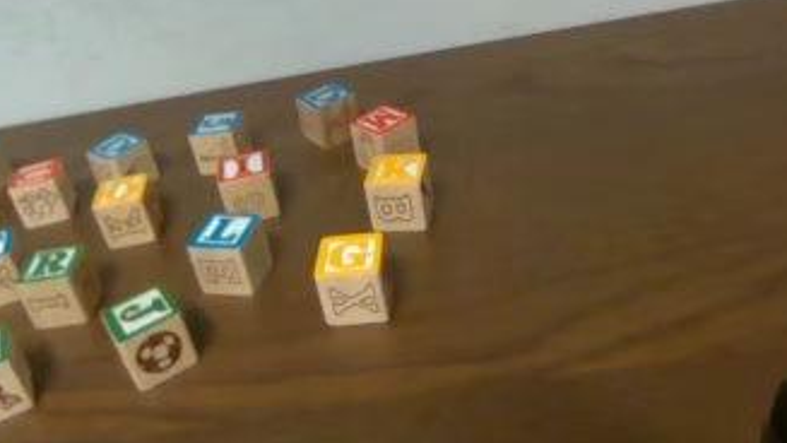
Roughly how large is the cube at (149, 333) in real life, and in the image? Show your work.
Real span: about 4.0 cm
Endpoints: (133, 297), (170, 378)
Span in pixels = sqrt((170 - 133)^2 + (378 - 297)^2) = 89 px
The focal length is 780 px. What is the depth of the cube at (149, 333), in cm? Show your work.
Distance from the camera = focal length * real span / span in pixels = 780 * 4.0 / 89 = 35.1 cm
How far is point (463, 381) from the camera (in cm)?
31.9
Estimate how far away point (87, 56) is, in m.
0.617
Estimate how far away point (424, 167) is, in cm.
40.7
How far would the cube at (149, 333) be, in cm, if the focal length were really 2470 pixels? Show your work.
Distance from the camera = focal length * real span / span in pixels = 2470 * 4.0 / 89 = 111.0 cm
